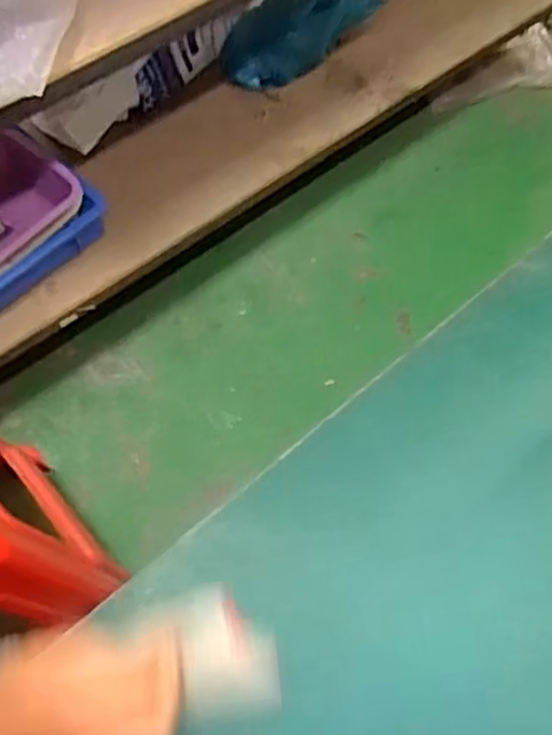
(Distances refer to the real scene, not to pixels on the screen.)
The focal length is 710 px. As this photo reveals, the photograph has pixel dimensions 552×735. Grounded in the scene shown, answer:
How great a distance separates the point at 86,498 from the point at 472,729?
922mm

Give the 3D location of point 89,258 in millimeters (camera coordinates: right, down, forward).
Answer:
(-302, -176, 1192)

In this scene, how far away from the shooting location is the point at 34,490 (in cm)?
107.5

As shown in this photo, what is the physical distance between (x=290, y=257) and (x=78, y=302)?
0.425 metres

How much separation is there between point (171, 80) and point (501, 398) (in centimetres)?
108.5

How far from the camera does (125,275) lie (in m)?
1.189

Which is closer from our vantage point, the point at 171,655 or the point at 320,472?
the point at 171,655

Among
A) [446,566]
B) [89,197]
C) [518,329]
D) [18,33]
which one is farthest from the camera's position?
[89,197]

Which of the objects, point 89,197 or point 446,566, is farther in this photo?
point 89,197

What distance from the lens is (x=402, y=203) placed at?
4.673 feet

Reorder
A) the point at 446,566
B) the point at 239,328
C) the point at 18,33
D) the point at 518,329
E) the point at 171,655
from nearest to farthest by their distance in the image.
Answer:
the point at 171,655 → the point at 446,566 → the point at 518,329 → the point at 18,33 → the point at 239,328

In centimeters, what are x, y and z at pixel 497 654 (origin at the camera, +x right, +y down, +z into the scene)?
(14.5, 18.8, 44.5)

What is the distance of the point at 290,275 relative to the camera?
1.385 metres

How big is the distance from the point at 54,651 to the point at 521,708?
0.946 feet

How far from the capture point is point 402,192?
4.698 ft

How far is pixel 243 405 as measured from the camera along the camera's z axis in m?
1.305

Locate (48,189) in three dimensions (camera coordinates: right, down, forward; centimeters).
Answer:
(-36.3, -28.3, 117.7)

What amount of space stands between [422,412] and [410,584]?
0.390ft

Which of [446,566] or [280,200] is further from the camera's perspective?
[280,200]

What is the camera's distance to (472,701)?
0.434 meters

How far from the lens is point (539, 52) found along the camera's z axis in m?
1.639

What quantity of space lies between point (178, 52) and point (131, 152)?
196 mm

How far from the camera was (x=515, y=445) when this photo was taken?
0.493 m
